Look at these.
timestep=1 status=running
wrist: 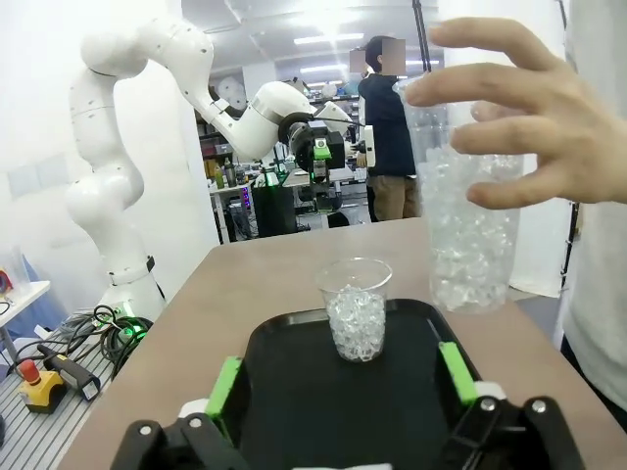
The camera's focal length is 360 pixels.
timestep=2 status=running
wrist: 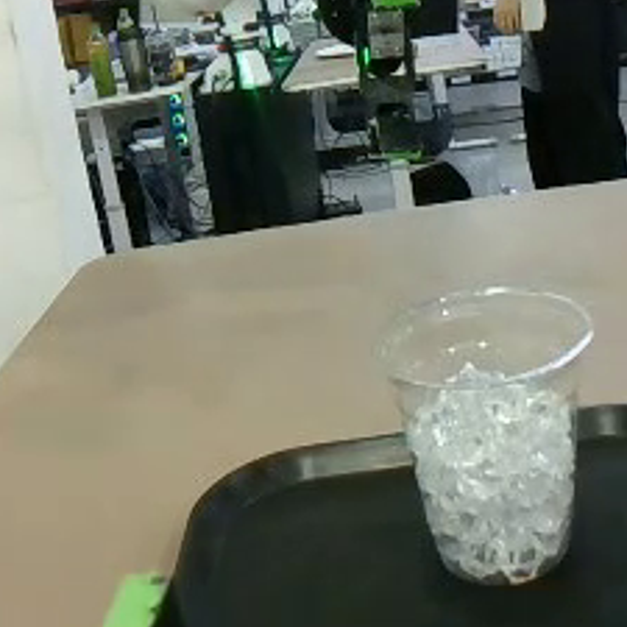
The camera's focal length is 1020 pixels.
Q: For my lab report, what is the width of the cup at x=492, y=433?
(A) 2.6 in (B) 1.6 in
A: (A)
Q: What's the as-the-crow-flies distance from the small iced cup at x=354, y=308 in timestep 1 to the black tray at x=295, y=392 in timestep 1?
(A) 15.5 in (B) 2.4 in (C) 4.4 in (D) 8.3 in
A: (C)
